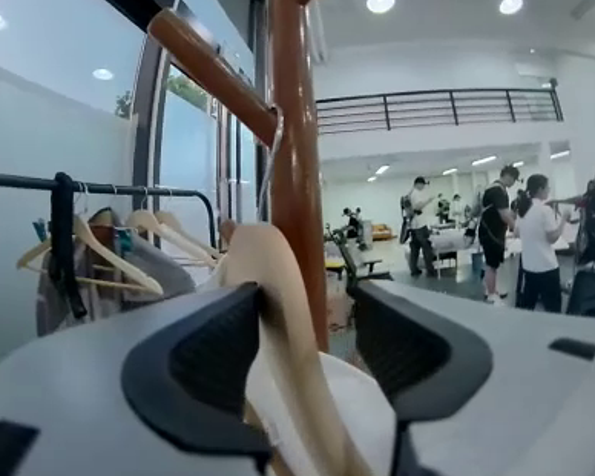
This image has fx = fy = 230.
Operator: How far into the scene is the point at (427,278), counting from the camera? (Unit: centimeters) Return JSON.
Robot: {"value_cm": 398.8}
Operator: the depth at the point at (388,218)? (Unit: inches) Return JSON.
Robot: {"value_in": 192.7}
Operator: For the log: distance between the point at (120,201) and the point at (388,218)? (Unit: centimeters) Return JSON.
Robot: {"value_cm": 489.4}
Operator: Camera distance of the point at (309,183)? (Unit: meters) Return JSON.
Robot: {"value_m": 0.130}
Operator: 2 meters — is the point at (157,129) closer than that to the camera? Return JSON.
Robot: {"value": true}
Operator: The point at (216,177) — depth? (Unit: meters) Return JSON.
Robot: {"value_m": 1.658}
